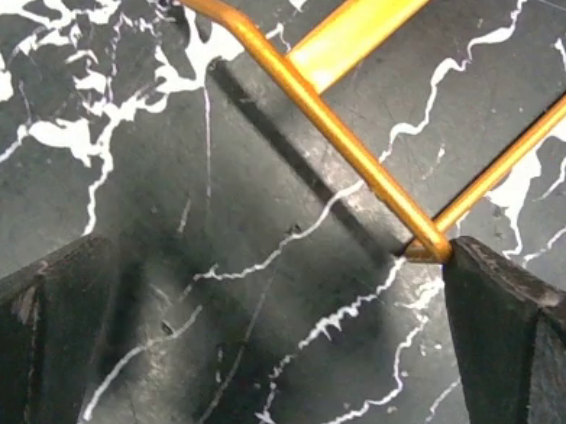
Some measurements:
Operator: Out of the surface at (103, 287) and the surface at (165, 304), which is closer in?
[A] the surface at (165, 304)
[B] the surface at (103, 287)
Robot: [B]
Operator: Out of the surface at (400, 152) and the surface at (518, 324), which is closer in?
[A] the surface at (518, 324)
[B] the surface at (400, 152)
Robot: [A]
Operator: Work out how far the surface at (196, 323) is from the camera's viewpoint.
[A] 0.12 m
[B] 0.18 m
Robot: [B]
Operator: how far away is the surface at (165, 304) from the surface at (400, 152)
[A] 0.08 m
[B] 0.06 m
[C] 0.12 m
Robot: [A]
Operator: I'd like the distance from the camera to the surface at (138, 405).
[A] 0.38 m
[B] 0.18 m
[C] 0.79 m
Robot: [B]
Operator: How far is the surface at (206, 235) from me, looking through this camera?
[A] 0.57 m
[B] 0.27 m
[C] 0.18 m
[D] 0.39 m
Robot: [C]
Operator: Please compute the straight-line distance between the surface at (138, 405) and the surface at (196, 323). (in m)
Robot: 0.03 m
